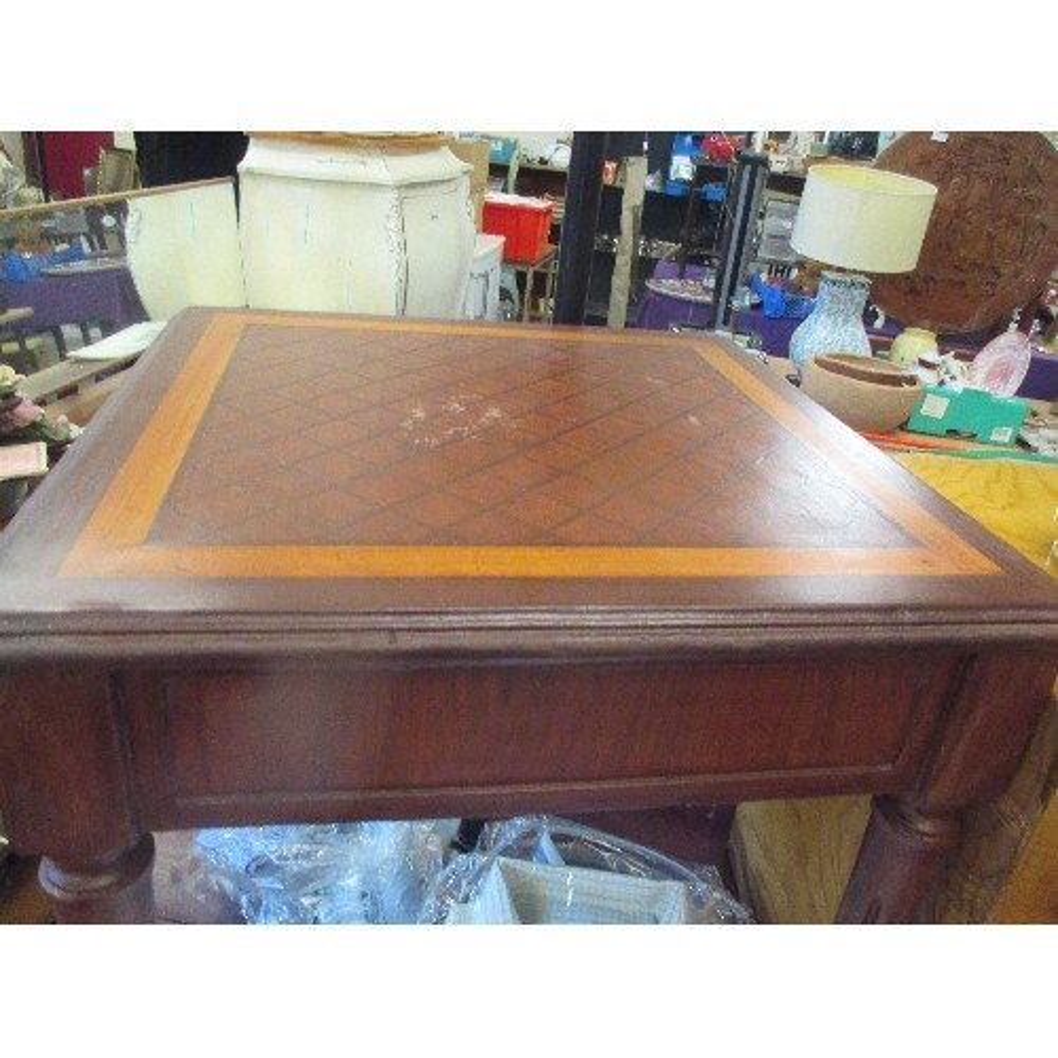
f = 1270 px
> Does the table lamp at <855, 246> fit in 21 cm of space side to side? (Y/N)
N.
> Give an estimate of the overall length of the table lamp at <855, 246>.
Probably 49.3 cm.
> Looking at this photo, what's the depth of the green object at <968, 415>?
The green object at <968, 415> sits about 264.3 cm away.
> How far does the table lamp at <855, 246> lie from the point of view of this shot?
About 284.9 cm.
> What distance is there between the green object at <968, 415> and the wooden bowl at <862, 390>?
30.2 cm
